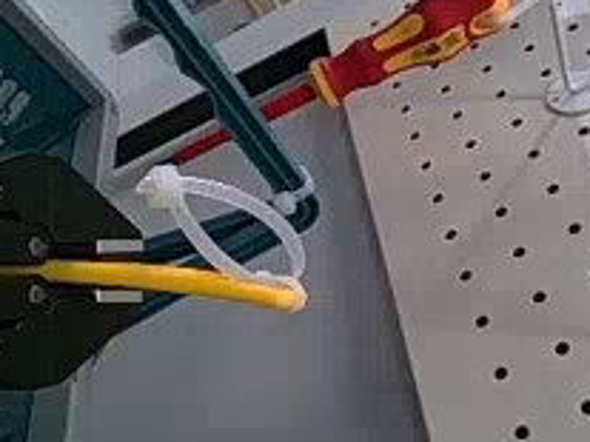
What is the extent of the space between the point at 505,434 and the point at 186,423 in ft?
0.694

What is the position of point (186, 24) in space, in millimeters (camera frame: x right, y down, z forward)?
(-31, -57, 193)

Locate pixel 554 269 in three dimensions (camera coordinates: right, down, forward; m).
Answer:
(0.122, 0.022, 0.275)

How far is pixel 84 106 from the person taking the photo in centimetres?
37.9

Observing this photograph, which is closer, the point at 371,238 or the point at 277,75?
the point at 371,238

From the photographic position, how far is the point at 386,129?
0.401 metres

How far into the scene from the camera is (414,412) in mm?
303

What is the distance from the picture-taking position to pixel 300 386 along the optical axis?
0.353 metres

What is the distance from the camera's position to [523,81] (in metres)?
0.363

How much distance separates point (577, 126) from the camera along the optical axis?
32.0cm

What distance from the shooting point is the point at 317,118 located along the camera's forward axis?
1.642 ft

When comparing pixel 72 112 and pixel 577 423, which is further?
pixel 72 112

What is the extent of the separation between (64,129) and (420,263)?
216 millimetres

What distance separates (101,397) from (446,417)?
266mm

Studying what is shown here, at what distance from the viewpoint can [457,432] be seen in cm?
25.3

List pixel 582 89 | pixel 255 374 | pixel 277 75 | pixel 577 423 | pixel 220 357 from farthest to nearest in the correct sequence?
pixel 277 75, pixel 220 357, pixel 255 374, pixel 582 89, pixel 577 423

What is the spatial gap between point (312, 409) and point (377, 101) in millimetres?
210

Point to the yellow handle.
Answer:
[129, 283]
